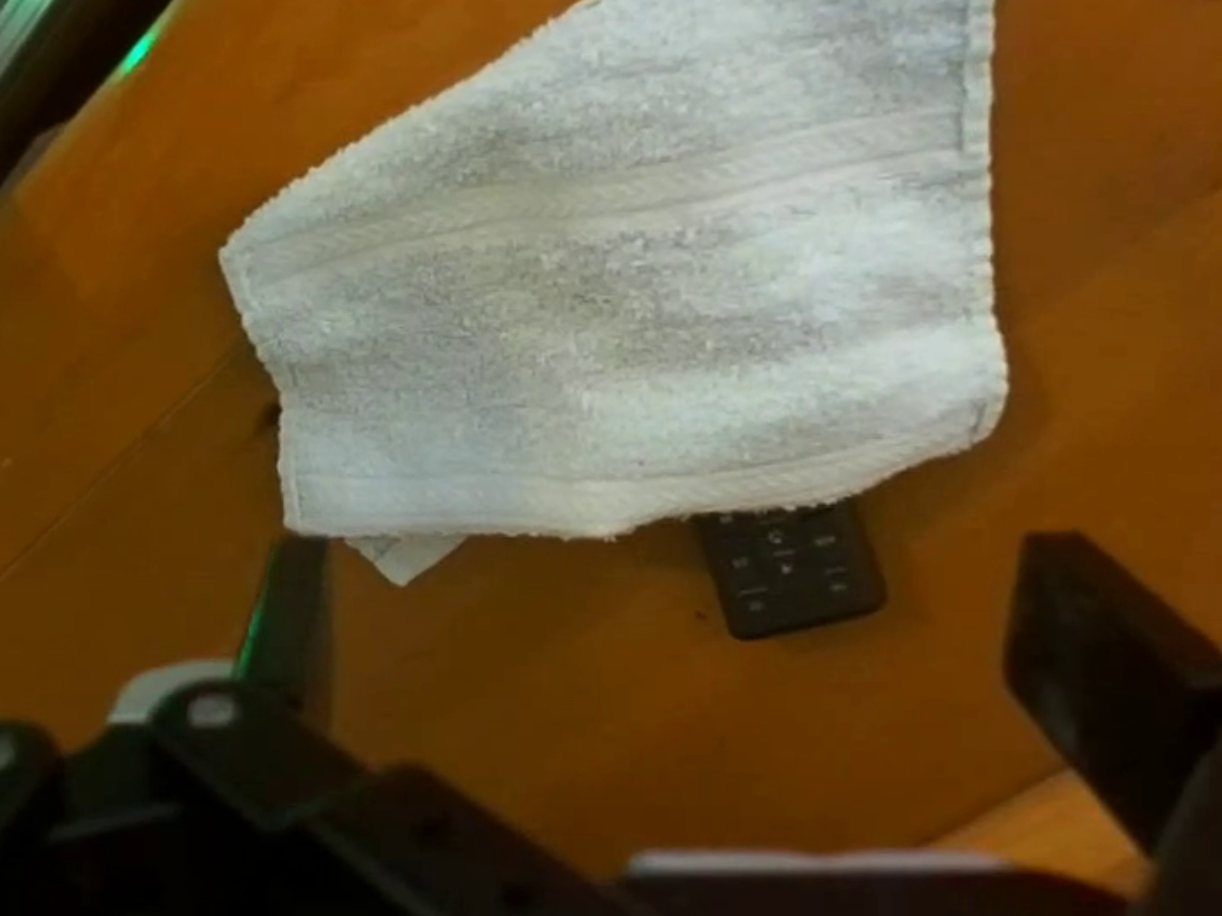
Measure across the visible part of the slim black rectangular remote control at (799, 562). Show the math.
Physical span ≈ 5.0 cm
Opposite edges: (715, 583), (871, 546)
Span in pixels = √((871 - 715)² + (583 - 546)²) = 160 px
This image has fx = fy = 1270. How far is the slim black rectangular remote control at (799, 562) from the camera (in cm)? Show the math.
Depth = focal length · physical span / span in pixels = 1270 · 5.0 / 160 = 39.7 cm
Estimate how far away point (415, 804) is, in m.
0.095
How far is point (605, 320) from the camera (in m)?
0.346
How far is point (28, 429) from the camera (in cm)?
45.0
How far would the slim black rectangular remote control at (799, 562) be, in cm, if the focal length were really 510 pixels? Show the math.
Depth = focal length · physical span / span in pixels = 510 · 5.0 / 160 = 15.9 cm
